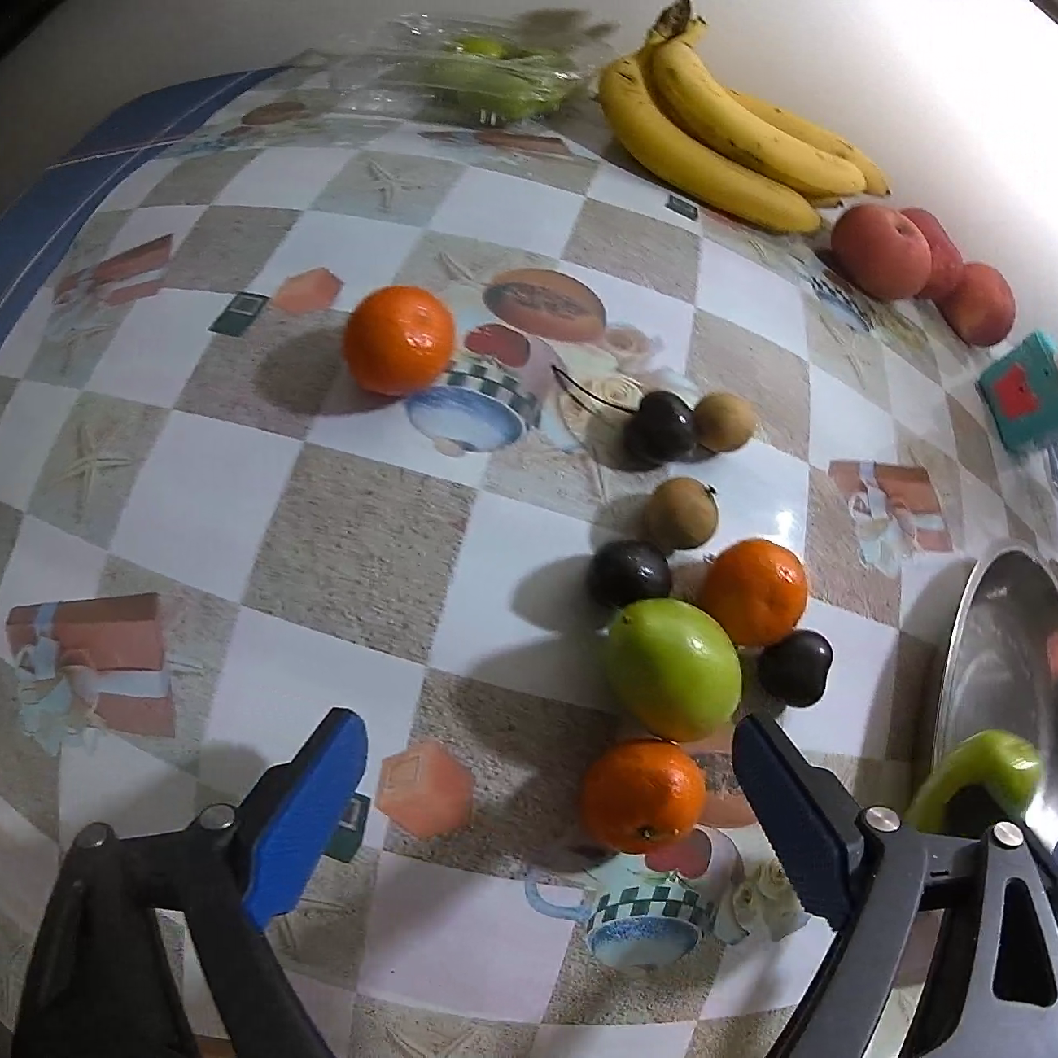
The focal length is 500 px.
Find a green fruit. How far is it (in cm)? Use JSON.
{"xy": [671, 662], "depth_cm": 12.7}
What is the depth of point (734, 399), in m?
0.174
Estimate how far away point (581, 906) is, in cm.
14.1
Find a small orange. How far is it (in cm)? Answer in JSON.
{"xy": [757, 589], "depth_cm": 14.9}
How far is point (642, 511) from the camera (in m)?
0.180
